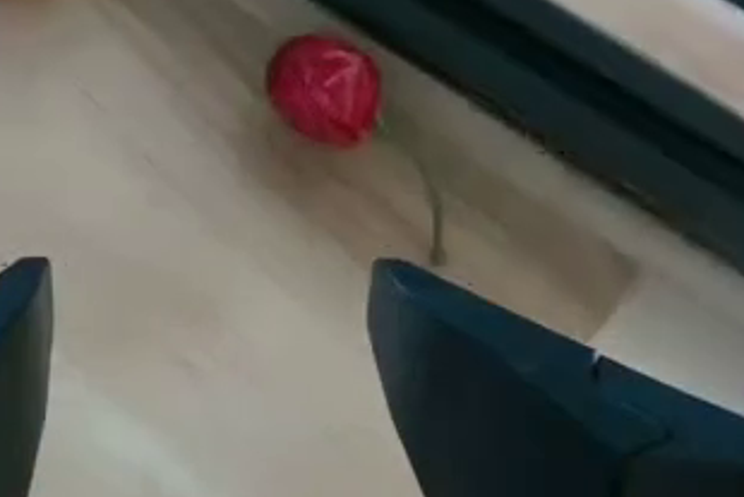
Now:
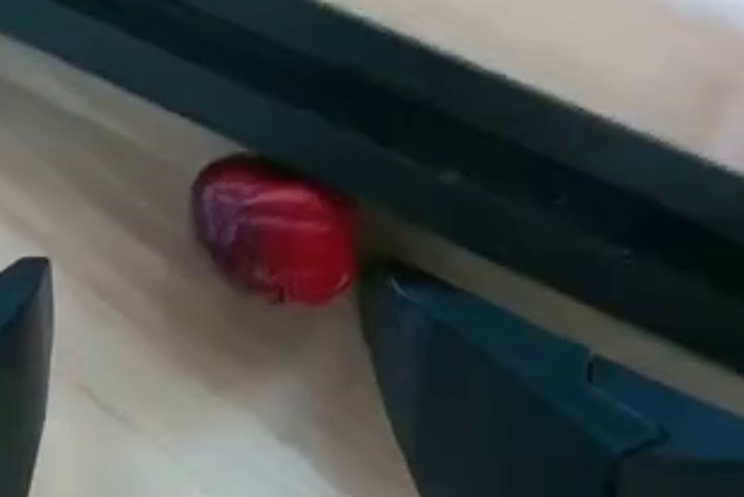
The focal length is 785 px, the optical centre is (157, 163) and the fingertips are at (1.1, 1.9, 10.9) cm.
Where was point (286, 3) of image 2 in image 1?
out of view
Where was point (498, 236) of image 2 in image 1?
[519, 104]
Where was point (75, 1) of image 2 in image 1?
out of view
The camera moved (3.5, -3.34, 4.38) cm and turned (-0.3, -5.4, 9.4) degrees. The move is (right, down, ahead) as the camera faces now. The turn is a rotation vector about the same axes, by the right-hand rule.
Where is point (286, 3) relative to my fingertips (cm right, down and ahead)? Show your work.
Match in image 1: out of view, so can't triangulate
Estimated depth ≈ 9.4 cm
Right of the camera = (x - centre x) · depth / focal length = (286 - 157) · 9.4 / 785 = 1.5 cm
Down from the camera = (y - centre y) · depth / focal length = (3 - 163) · 9.4 / 785 = -1.9 cm
From the fingertips = (right, down, depth) - fingertips = (1.5, -1.9, 9.4) - (1.1, 1.9, 10.9) = (0.4, -3.8, -1.5) cm
Between the fingers? no
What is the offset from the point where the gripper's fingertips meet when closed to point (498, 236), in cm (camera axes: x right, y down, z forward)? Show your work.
Match in image 1: (519, 104)
Lens distortion: small
Corrected for the turn = (519, 104) rotated by (0.3, 5.4, -9.4) degrees = (597, 29)
Shift in y = 29 - 236 = -207 px
Pixels from centre = 29 - 163 = -134 px
Depth = (focal length · move down - pixels from centre · move ahead) / shift = (785 · (-3.34) - (-134) · 4.38) / (-207) = (-2621.9 - (-586.92)) / (-207) = -2034.98 / (-207) = 9.8 cm
Right of the camera = (x - centre x) · depth / focal length = (498 - 157) · 9.8 / 785 = 4.3 cm
Down from the camera = (y - centre y) · depth / focal length = (236 - 163) · 9.8 / 785 = 0.9 cm
From the fingertips = (right, down, depth) - fingertips = (4.3, 0.9, 9.8) - (1.1, 1.9, 10.9) = (3.2, -1.0, -1.1) cm
Between the fingers? maybe
